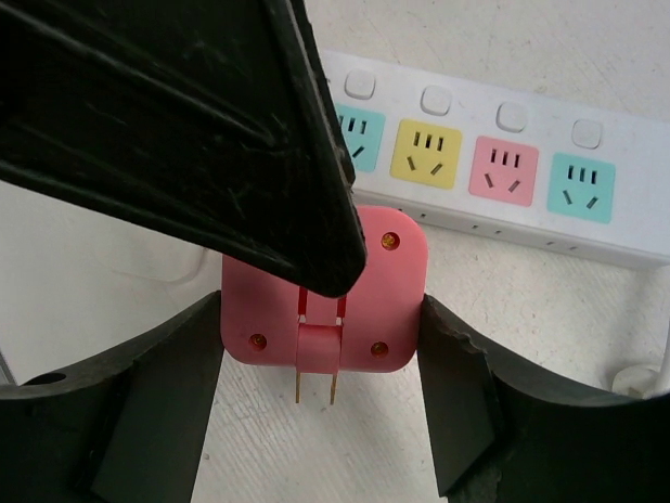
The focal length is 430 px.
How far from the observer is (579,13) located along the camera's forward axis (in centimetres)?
27.4

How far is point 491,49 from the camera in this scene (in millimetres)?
269

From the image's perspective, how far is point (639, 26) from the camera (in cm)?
27.2

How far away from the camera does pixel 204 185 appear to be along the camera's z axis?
82 millimetres

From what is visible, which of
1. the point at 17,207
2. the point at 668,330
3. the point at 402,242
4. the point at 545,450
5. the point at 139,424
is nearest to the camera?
the point at 545,450

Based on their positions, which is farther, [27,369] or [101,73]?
[27,369]

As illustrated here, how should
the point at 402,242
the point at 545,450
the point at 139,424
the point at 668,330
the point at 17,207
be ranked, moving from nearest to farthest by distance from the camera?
the point at 545,450, the point at 139,424, the point at 402,242, the point at 668,330, the point at 17,207

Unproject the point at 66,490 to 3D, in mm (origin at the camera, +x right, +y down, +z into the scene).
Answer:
(-41, 37, 64)

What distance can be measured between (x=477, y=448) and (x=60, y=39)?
100 mm

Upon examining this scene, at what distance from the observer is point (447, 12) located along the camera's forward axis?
10.75 inches

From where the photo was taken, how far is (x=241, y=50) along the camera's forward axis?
7.3 centimetres

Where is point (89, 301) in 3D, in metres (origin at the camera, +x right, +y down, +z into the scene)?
(-0.139, 0.028, 0.239)

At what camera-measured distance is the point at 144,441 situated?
0.08 meters

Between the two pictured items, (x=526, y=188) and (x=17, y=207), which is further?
(x=17, y=207)

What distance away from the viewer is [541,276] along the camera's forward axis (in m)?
0.24

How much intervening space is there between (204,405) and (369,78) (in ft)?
0.61

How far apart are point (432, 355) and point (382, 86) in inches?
6.37

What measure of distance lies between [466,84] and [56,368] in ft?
0.90

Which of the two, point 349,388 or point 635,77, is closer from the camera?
point 349,388

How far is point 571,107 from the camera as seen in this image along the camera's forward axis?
0.23m

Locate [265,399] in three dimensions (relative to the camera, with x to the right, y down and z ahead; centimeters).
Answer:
(-3.8, 8.1, 23.1)

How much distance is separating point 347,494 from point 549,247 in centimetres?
17.5

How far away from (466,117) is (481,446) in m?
0.19
